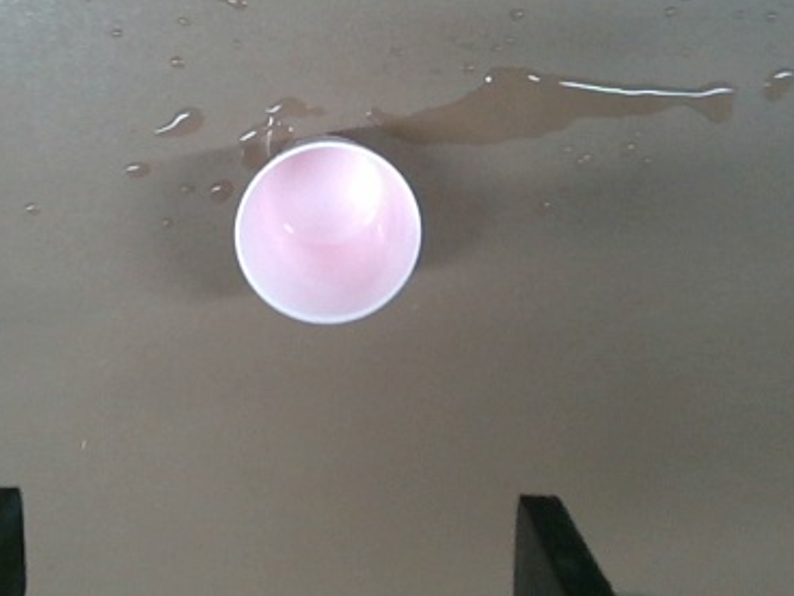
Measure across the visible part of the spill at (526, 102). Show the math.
Real size ≈ 17.9 cm
Edges: (370, 117), (724, 84)
Size in pixels = √((724 − 370)² + (117 − 84)²) = 356 px
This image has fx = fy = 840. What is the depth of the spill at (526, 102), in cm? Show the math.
Distance = focal length × real size ÷ size in pixels = 840 × 17.9 ÷ 356 = 42.2 cm
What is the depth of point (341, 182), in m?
0.413
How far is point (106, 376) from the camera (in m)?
0.448
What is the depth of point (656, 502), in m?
0.482
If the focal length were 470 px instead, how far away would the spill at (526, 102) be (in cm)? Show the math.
Distance = focal length × real size ÷ size in pixels = 470 × 17.9 ÷ 356 = 23.6 cm
